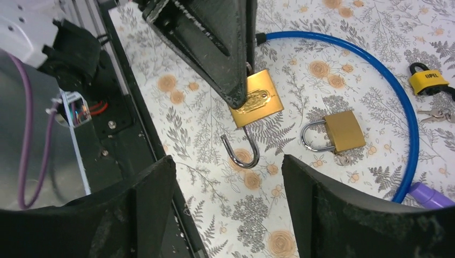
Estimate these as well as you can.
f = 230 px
On a slide of this picture viewed from its printed side, which way from the big brass padlock at (263, 105) is the small brass padlock at (345, 134), left or right?
right

Suppose a cable pulls the big brass padlock at (263, 105) and the small brass padlock at (345, 134) toward the lens at the same speed. Does the small brass padlock at (345, 134) arrive first?
no

Suppose a leash fixed at the camera lets a toy go as far as the big brass padlock at (263, 105) at most. Could the toy get to the small brass padlock at (345, 134)?
no

If a person looks straight into the lens, is the small brass padlock at (345, 134) on their right side relative to the big brass padlock at (263, 105)?
no

